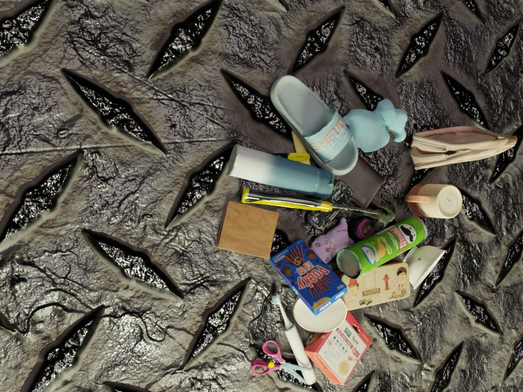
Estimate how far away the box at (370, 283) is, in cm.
117.1
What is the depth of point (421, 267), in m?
1.20
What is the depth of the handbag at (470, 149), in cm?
118.3
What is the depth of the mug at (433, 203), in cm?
121.7
